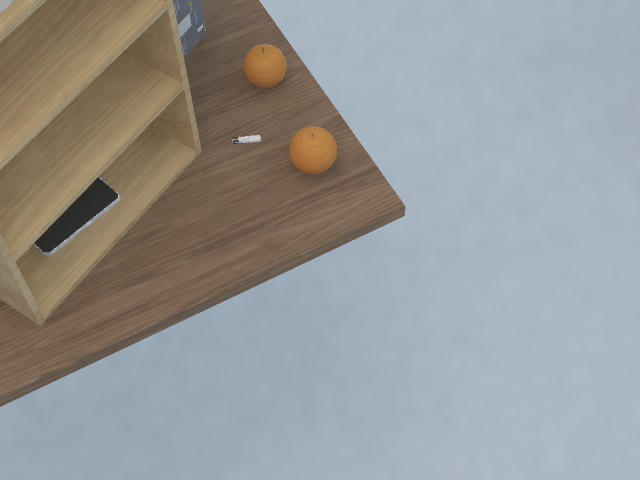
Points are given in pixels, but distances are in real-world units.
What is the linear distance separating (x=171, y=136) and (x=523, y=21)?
5.524 ft

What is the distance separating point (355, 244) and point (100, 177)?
112.1cm

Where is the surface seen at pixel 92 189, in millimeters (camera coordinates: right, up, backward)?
(-345, 77, -1581)

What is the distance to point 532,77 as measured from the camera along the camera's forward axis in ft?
9.56

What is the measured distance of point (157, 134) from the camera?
1.65m

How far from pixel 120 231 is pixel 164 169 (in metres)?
0.13

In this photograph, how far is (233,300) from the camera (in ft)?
8.38

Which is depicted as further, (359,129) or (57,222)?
(359,129)

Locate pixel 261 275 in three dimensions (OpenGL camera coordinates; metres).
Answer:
(-0.086, -0.052, -1.524)

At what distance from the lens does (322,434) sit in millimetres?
2365

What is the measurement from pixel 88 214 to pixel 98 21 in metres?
0.33

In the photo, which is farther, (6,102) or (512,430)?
(512,430)

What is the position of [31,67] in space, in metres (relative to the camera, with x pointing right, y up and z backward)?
(-0.359, 0.215, -1.299)

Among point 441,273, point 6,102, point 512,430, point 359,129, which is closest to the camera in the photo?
point 6,102

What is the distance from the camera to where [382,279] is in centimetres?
257.8

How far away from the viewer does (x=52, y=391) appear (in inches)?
95.88

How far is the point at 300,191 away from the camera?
62.80 inches

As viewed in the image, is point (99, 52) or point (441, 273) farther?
point (441, 273)

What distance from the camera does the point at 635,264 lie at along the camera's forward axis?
8.485ft

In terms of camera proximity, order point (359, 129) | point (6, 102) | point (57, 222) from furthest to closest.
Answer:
point (359, 129) → point (57, 222) → point (6, 102)

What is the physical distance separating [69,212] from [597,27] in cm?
195.3

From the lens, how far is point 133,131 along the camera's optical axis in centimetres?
144.5

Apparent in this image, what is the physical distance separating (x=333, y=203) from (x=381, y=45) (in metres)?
1.50
